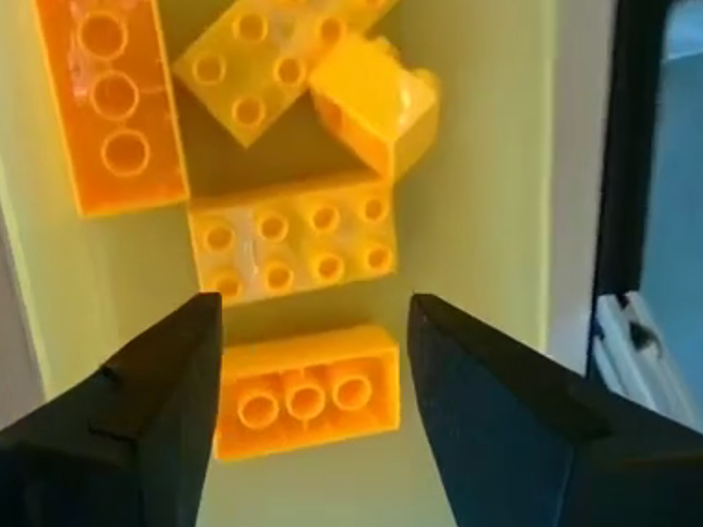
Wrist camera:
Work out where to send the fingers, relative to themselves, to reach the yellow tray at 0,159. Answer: 0.096 m left, 0.009 m up, 0.088 m forward
